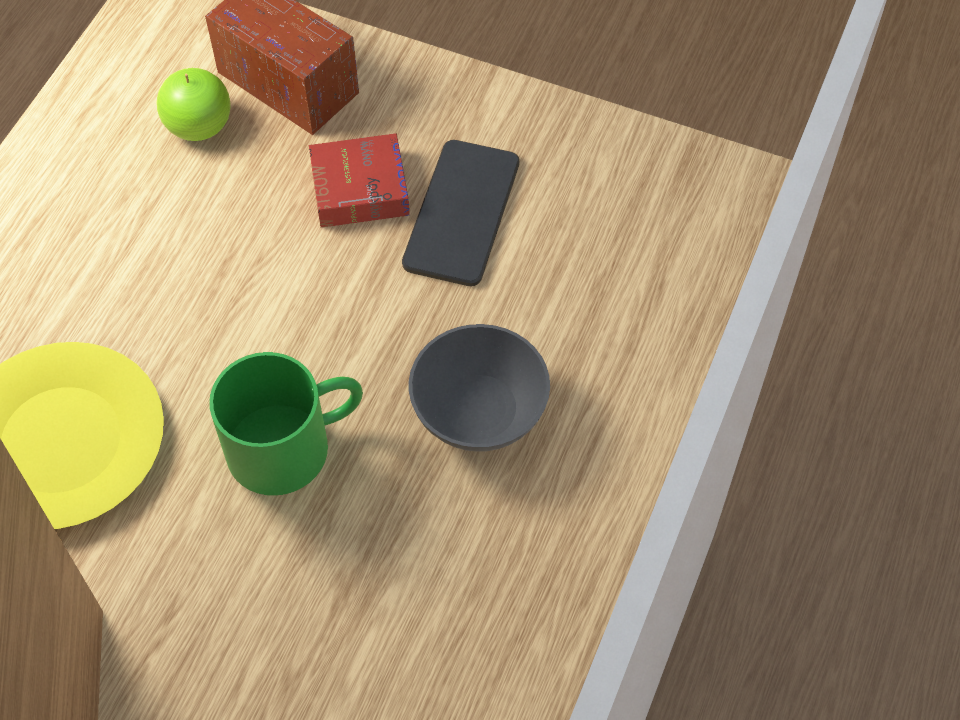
The point at (482, 333) appears at a camera distance of 1.27 metres.
Seen from the camera, the mug near (272, 413) lies at a depth of 1.26 metres.
In the real scene, the mug near (272, 413) and the box near (359, 180) are separated by 0.24 metres, point to point.
From the look of it, the point at (77, 520) is 1.20 metres from the camera.
The depth of the phone near (461, 213) is 1.36 metres.
The direct distance between the point at (253, 607) and the phone near (461, 213) works out to 0.41 metres.
Measured point to point, the point at (77, 520) and the point at (42, 415) are 0.11 metres apart.
